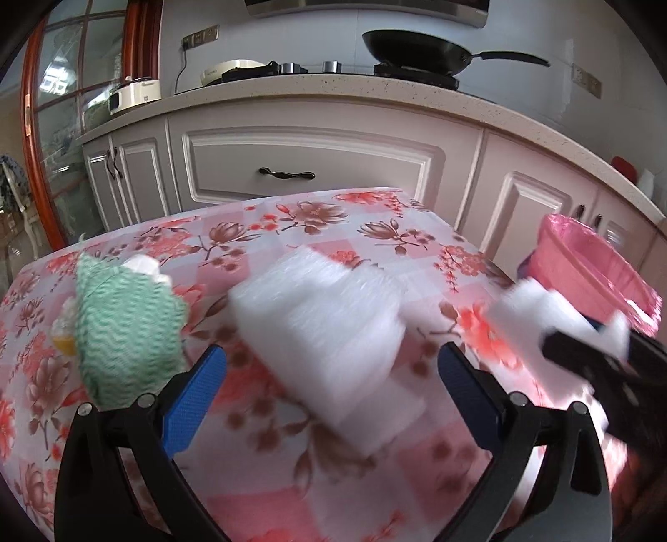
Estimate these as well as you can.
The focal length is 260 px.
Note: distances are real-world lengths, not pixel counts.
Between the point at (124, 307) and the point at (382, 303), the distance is sixteen centimetres.
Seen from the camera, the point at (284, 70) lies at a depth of forty-three centimetres.
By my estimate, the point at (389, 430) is fourteen centimetres from the camera.
